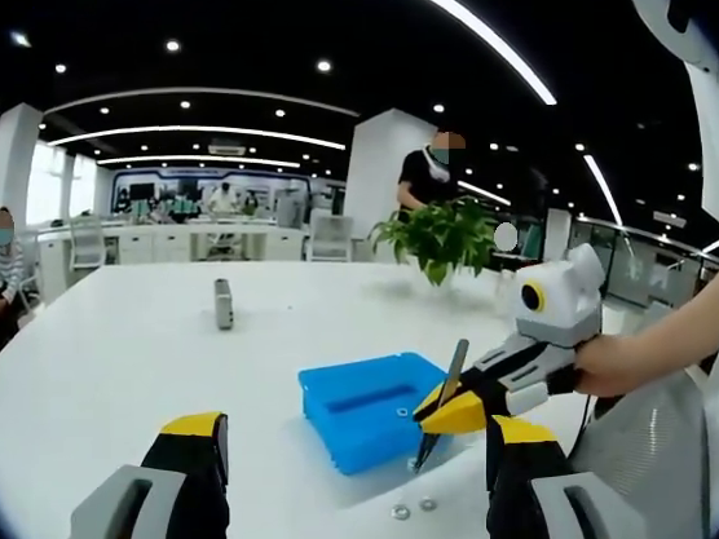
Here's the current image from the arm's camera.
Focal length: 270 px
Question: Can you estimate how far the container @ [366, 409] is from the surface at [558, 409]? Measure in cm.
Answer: 29.7

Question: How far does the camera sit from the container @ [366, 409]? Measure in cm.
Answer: 29.7

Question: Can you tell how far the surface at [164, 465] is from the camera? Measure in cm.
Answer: 5.0

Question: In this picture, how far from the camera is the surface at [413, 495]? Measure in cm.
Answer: 17.6

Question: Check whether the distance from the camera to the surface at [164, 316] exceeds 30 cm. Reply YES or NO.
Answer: YES.

